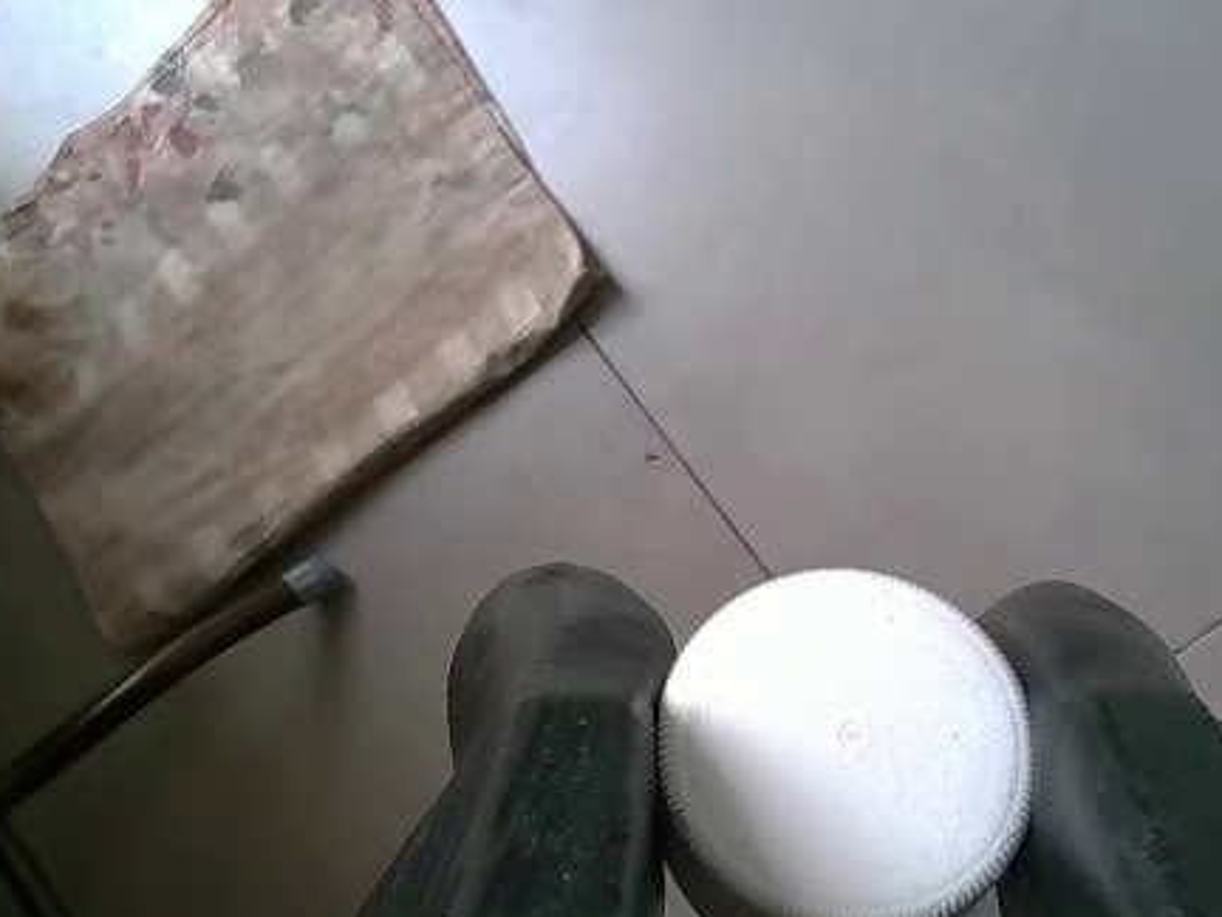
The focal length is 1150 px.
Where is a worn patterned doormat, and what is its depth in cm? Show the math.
Location: (255, 304)
Endpoints: (114, 108), (383, 462)
Size in the image = sqrt((383 - 114)^2 + (462 - 108)^2) = 445 px
Actual size: about 29.5 cm
Depth = focal length * actual size / size in the image = 1150 * 29.5 / 445 = 76.2 cm
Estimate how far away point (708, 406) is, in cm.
67.8
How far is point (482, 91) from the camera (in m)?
0.685
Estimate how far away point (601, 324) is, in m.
0.686
